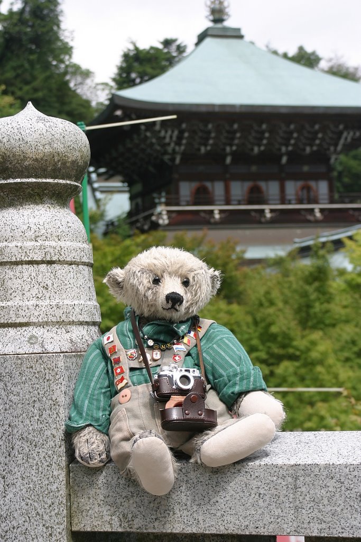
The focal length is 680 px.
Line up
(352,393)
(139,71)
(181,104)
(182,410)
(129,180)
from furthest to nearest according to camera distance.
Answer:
1. (139,71)
2. (129,180)
3. (181,104)
4. (352,393)
5. (182,410)

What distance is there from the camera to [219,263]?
45.6 ft

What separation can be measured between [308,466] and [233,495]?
0.90 feet

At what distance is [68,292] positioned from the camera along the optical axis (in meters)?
2.68

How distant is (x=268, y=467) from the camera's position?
7.34 feet

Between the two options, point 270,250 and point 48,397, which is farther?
point 270,250

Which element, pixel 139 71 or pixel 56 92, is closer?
pixel 56 92

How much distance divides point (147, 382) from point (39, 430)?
432mm

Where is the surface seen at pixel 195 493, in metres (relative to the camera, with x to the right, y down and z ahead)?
(0.05, 0.76, 2.31)

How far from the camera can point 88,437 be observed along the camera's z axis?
7.98ft

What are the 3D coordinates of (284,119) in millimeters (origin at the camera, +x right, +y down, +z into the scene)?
(3006, -4379, 19672)

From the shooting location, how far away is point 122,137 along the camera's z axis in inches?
785

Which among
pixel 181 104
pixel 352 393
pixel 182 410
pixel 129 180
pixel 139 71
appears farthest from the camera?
pixel 139 71

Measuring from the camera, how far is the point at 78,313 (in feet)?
8.82

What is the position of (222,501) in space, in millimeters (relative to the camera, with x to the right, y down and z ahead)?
(141, 777, 2287)

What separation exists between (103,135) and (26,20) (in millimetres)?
9804

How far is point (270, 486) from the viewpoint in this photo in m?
2.24

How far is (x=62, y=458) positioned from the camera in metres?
2.46

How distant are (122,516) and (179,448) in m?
0.31

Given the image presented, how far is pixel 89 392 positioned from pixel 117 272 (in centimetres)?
51

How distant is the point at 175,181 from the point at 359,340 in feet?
40.5

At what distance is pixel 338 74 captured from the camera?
3838 centimetres

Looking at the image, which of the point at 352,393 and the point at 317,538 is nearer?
the point at 317,538
